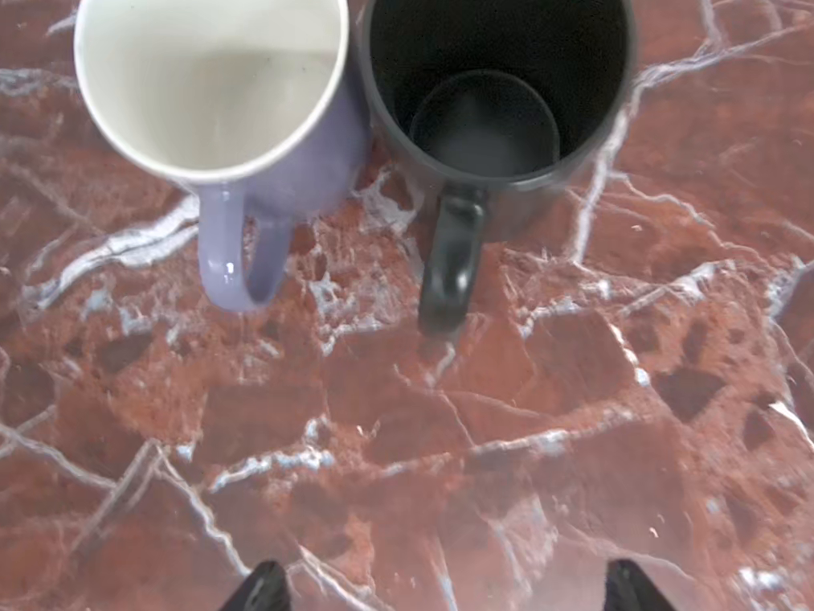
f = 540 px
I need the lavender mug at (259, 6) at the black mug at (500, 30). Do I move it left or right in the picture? right
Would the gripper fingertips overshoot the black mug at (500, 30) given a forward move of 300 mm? yep
